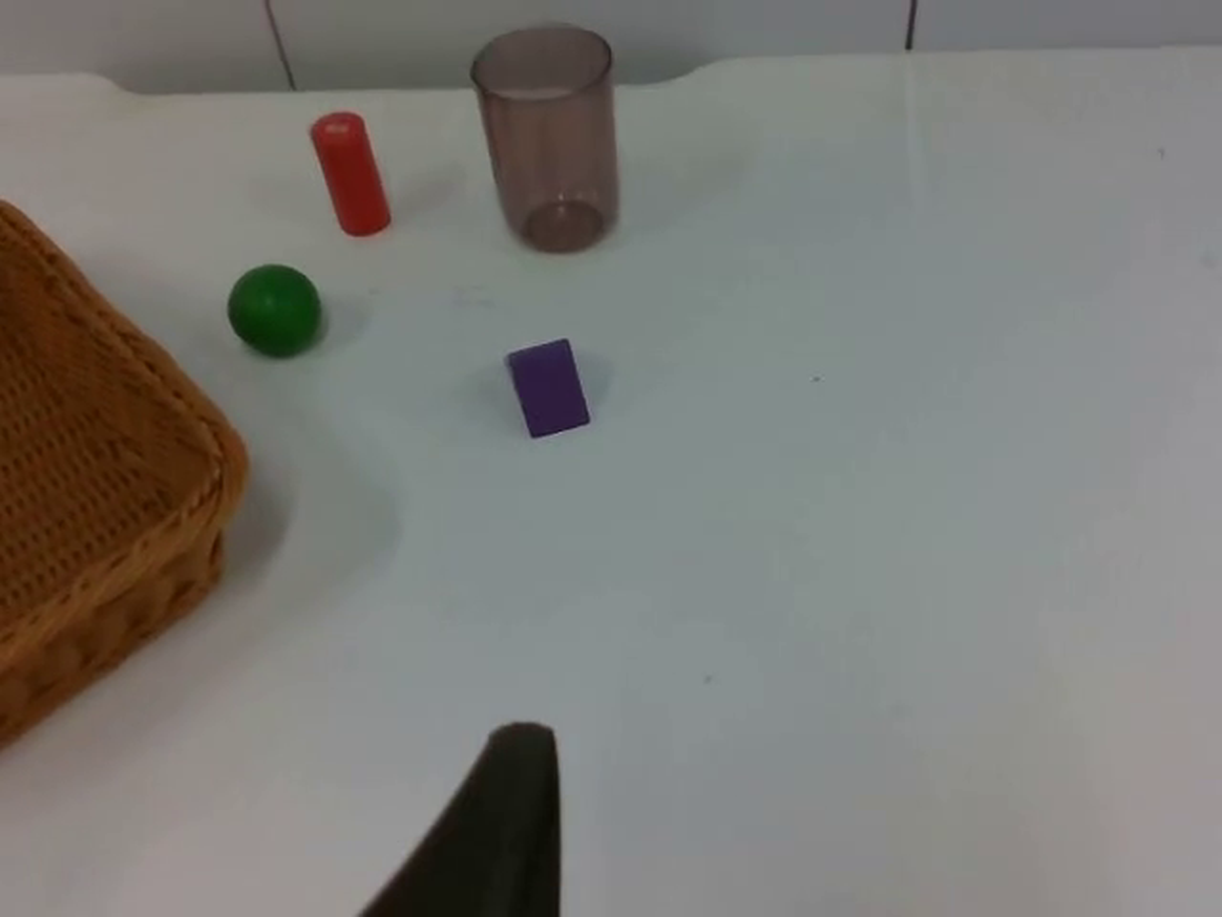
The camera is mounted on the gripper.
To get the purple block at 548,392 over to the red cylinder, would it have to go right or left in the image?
left

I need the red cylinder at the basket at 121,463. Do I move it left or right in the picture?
left

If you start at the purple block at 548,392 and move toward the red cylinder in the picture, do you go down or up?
up

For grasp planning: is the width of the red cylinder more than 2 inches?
no

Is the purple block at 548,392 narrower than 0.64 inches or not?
no

